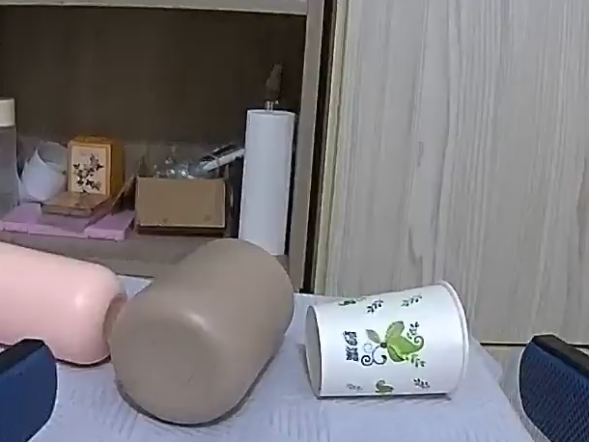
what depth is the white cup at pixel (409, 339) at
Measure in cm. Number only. 39
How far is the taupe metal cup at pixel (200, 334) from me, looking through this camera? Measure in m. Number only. 0.35
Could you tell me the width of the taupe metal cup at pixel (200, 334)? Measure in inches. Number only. 3
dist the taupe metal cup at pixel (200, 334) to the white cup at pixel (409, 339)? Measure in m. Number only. 0.12
